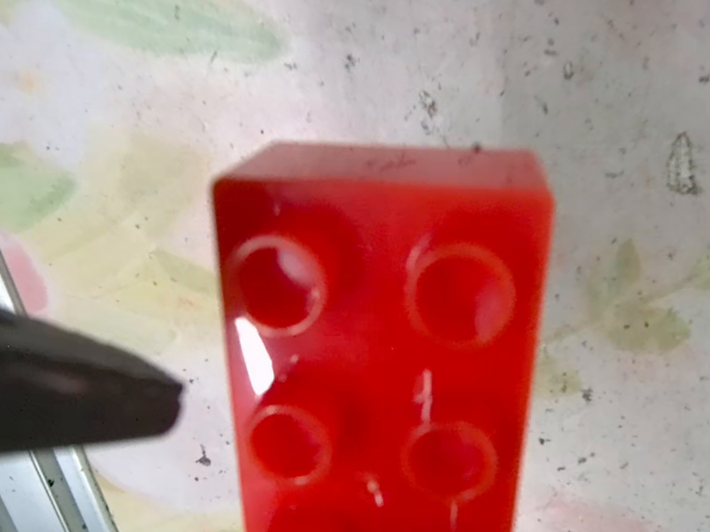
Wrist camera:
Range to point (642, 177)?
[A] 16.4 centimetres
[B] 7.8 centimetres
A
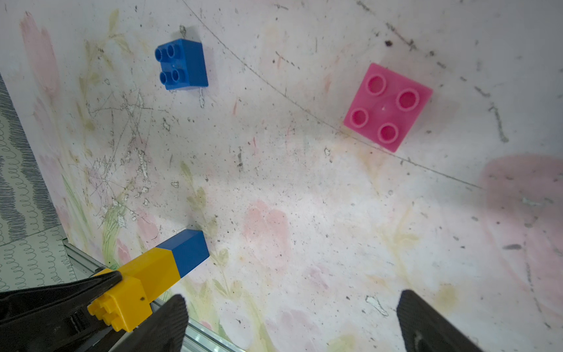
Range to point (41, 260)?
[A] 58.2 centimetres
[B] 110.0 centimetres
A
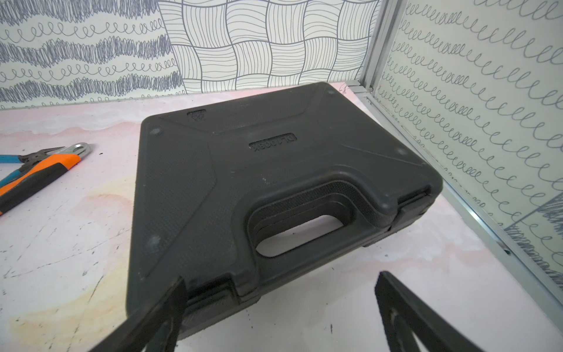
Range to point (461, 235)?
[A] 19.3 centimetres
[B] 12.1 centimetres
A
